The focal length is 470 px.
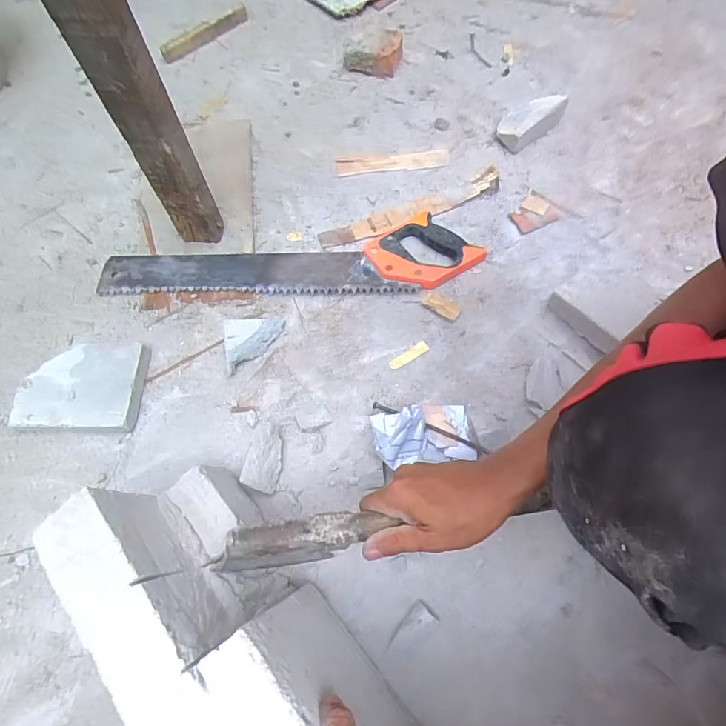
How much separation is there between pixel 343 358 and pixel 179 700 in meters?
0.406

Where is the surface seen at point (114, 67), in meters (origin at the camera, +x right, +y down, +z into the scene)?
(-0.246, -0.292, 0.461)

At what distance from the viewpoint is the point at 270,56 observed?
88.7 centimetres

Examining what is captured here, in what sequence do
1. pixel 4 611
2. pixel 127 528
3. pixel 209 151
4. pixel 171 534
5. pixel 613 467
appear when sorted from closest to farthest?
pixel 613 467, pixel 127 528, pixel 171 534, pixel 4 611, pixel 209 151

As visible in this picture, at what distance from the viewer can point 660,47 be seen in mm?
859

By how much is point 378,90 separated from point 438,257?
0.382 m

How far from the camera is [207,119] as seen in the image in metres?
0.837

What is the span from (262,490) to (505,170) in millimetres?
611

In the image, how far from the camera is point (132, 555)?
362mm

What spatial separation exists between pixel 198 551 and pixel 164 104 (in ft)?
1.583

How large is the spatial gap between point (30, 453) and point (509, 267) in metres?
0.694

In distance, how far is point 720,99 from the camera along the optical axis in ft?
2.613

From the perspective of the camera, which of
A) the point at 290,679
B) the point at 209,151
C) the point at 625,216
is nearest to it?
the point at 290,679

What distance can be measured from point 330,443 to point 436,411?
0.139 metres

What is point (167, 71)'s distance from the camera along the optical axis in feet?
2.933

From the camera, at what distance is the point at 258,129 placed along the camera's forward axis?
2.677ft

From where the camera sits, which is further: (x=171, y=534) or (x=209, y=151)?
(x=209, y=151)

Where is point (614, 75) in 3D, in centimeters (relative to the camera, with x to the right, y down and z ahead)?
(45.2, -51.6, 83.9)

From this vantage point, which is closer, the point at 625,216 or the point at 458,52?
the point at 625,216

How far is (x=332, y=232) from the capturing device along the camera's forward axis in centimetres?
71.9

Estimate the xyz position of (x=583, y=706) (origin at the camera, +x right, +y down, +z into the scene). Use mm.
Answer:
(220, 342, 465)

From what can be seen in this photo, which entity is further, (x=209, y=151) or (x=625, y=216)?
(x=209, y=151)

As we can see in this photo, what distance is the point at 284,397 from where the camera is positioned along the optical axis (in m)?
0.613
